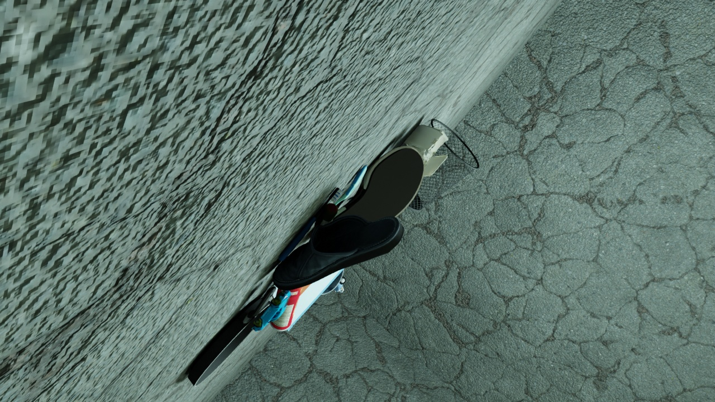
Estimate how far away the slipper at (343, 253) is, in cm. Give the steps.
Opposite edges: (272, 279), (403, 227)
Physical size across the view ≈ 24.9 cm
Size in the image = √((403 - 272)² + (279 - 227)²) = 141 px
Focal length ≈ 510 px
Depth = focal length · physical size / size in the image = 510 · 24.9 / 141 = 90.1 cm
